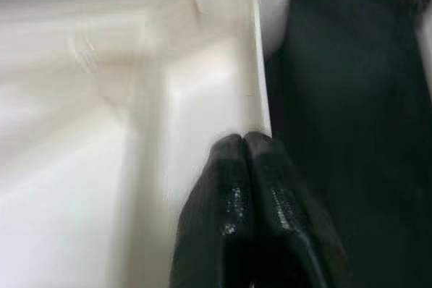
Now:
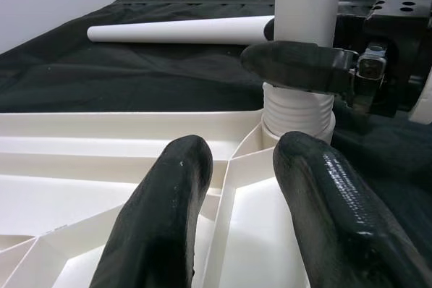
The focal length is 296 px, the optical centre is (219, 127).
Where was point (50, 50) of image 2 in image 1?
out of view
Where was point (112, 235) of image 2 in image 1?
on the gripper
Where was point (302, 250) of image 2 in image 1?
on the gripper
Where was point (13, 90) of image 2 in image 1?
out of view
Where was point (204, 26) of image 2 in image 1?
out of view
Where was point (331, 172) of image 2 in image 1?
on the gripper
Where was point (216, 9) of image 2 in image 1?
out of view
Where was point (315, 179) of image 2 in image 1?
on the gripper
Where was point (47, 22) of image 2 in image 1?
out of view
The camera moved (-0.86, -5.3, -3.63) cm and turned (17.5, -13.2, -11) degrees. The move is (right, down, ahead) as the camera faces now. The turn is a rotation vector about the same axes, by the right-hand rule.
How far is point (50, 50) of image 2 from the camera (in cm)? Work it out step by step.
Match in image 1: out of view, so can't triangulate
Depth by eye ≈ 45.0 cm
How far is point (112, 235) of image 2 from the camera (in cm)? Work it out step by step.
Match in image 1: it moves with the camera, so can't triangulate
Depth by eye ≈ 6.1 cm
